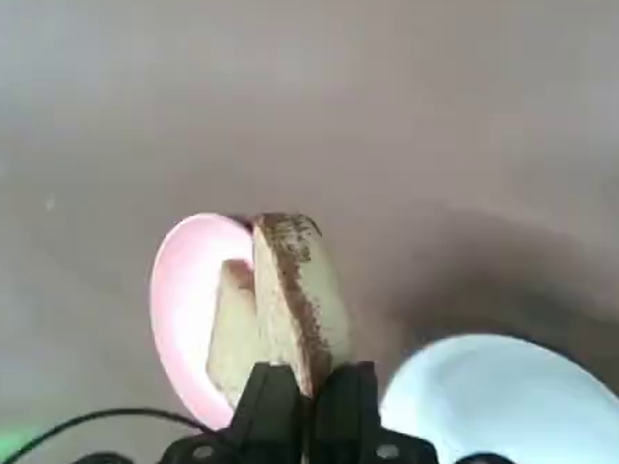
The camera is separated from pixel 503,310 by 32.6 cm.
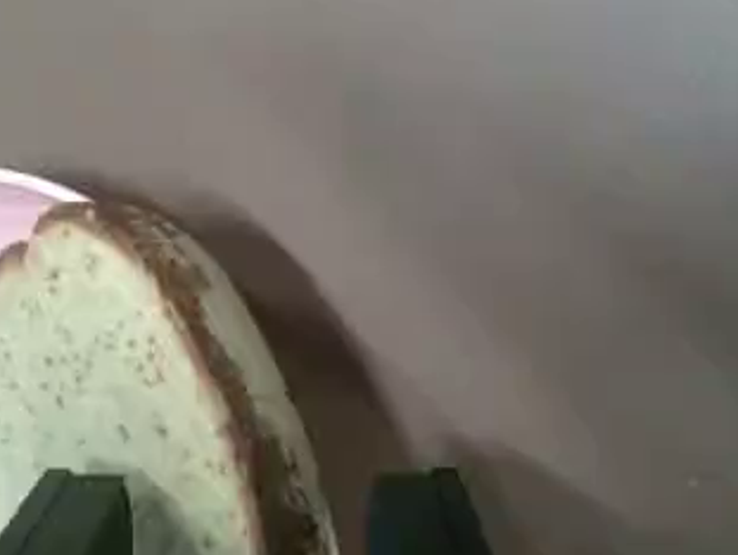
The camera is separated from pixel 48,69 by 23.8 cm.
